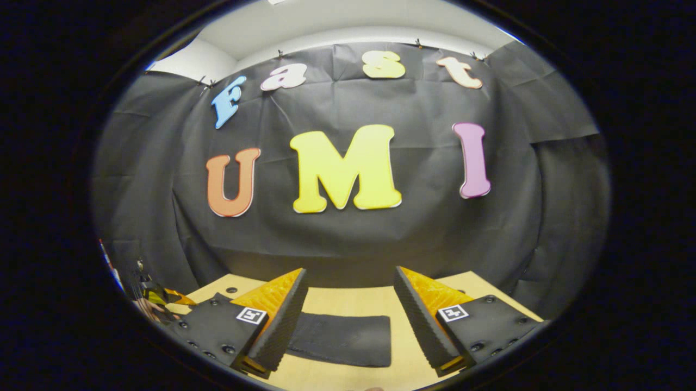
> Where in the image can you see the black cloth wall?
(353,239)
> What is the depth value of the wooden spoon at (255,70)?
I can't answer that: there isn't a wooden spoon in the photo.
